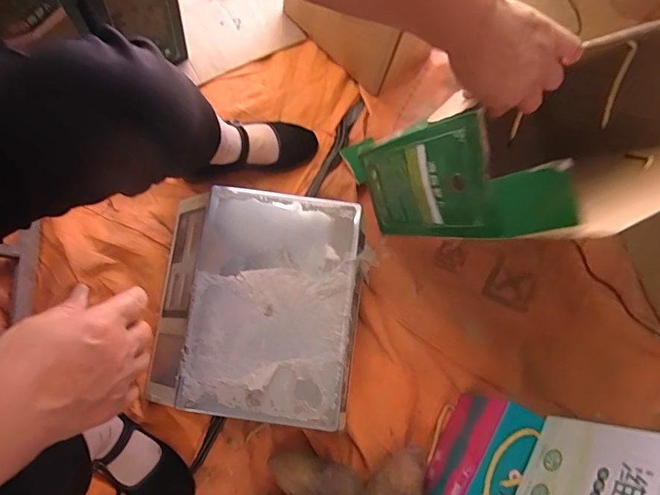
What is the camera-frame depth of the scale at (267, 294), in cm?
64.8
